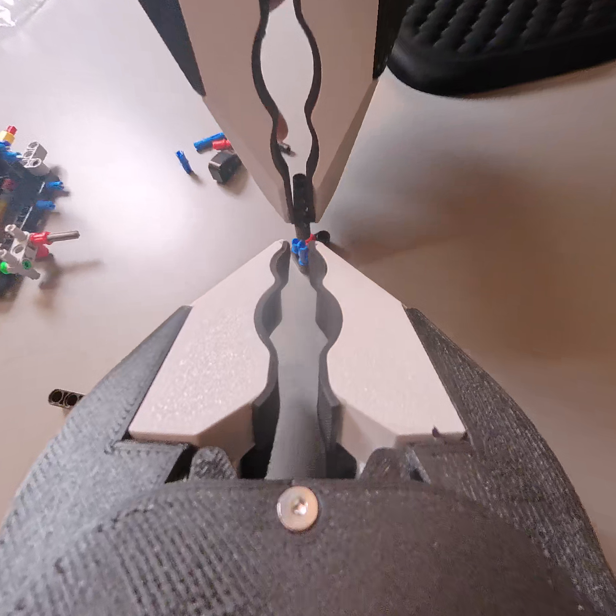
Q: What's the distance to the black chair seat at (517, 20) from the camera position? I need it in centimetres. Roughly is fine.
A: 22 cm
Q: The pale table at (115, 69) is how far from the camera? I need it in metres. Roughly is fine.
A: 0.25 m
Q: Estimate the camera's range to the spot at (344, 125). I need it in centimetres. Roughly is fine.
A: 12 cm
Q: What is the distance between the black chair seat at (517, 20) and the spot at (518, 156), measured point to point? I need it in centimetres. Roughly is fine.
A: 10 cm
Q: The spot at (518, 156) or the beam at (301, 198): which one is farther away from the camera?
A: the spot at (518, 156)
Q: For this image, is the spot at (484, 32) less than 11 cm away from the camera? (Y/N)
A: N
